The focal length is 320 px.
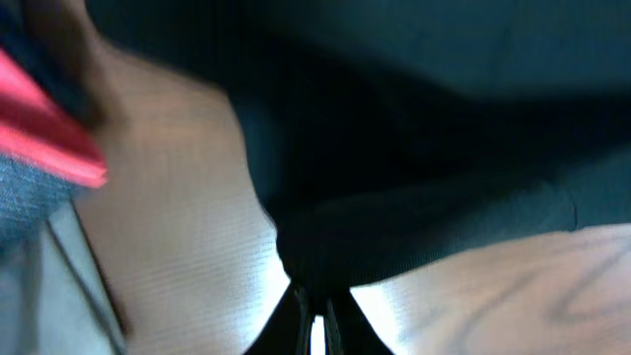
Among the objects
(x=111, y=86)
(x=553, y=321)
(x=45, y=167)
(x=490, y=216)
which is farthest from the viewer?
(x=553, y=321)

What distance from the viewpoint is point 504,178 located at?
0.231 meters

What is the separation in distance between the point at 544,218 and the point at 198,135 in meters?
0.256

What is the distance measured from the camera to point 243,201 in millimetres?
218

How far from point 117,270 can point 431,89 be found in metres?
0.252

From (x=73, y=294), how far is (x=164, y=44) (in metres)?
0.159

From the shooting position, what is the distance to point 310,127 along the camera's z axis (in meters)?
0.215

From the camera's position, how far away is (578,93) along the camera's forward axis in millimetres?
251

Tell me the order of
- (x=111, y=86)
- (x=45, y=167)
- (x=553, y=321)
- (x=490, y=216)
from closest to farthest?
(x=45, y=167)
(x=111, y=86)
(x=490, y=216)
(x=553, y=321)

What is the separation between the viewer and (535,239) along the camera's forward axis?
0.260 meters

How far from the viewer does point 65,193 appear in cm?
14.8

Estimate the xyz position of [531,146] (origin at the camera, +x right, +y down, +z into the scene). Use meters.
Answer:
(0.161, -0.024, 0.239)

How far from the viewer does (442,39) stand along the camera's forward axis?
22.7cm

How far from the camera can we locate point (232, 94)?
0.204m

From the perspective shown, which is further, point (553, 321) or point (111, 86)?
point (553, 321)

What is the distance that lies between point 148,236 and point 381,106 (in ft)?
0.592

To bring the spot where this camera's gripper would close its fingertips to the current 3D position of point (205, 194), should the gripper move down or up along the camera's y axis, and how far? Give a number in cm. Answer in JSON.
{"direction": "up", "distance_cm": 2.3}

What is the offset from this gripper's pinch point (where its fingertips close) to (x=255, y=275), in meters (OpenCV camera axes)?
(-0.043, 0.035, 0.131)

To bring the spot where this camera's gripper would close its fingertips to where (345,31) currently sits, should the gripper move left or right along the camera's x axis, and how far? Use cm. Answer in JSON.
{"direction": "right", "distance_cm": 2.0}

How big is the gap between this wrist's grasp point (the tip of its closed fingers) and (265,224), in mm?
132

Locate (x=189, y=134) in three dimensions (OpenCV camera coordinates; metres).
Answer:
(-0.082, -0.028, 0.206)

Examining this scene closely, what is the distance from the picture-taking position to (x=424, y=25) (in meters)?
0.222

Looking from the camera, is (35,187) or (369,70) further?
(369,70)

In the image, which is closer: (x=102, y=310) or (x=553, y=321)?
(x=102, y=310)

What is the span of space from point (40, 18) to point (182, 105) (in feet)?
0.297

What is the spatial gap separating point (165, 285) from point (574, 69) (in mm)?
345

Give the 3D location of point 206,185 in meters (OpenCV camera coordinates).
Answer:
(-0.074, 0.005, 0.212)
